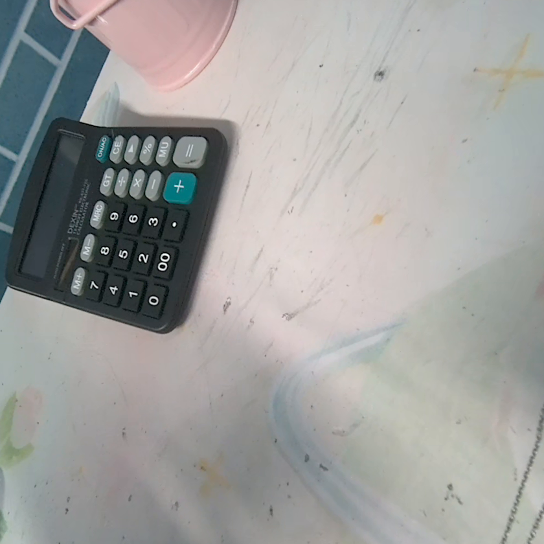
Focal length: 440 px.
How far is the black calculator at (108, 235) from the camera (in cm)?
27.0
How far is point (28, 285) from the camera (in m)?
0.301
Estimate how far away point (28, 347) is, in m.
0.354
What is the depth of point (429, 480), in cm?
17.1
